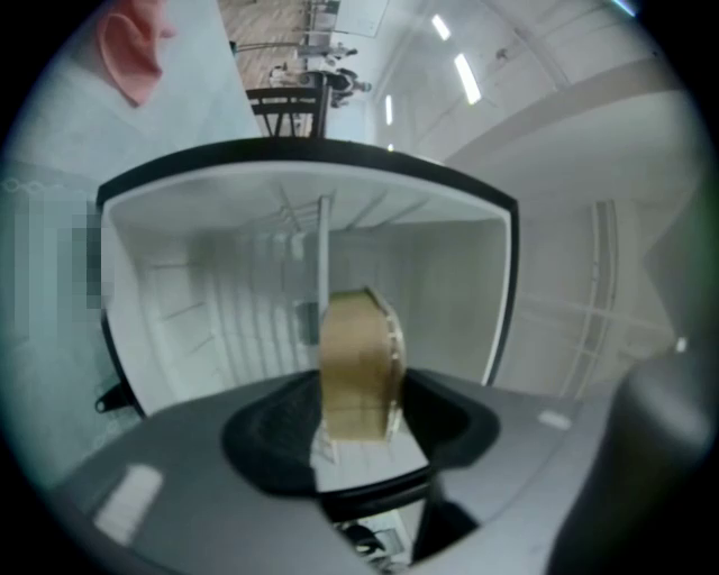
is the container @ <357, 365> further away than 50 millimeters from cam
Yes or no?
Yes.
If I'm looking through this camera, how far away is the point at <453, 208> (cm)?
About 14.7 centimeters from the camera.
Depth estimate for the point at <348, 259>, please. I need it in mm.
Around 309 millimeters.
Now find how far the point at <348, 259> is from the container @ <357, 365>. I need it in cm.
The distance is about 23.9 centimeters.
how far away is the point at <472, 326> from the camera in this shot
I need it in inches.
7.7 inches.
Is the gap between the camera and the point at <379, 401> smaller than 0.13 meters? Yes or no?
Yes.
